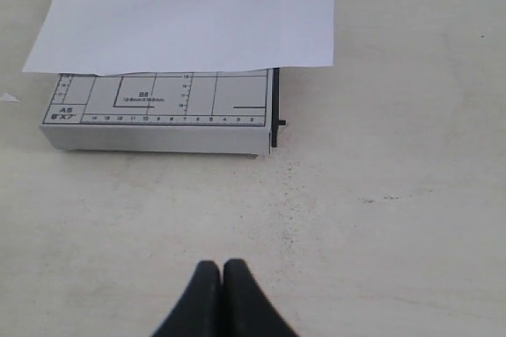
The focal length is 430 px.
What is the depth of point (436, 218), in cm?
30.1
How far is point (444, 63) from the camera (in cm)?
37.5
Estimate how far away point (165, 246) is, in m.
0.31
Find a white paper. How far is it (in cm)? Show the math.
Position in the image: (264, 26)
Edge pixels: (37, 40), (332, 23)
Size in the image = sqrt((332 - 37)**2 + (40 - 23)**2) = 295 px
True size ~ 25.7 cm
Depth = focal length * true size / size in the image = 430 * 25.7 / 295 = 37.5 cm
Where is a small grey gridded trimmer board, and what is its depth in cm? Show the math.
Position in the image: (195, 112)
Edge pixels: (159, 73), (159, 150)
Size in the image = 150 - 73 = 77 px
True size ~ 6.3 cm
Depth = focal length * true size / size in the image = 430 * 6.3 / 77 = 35.2 cm
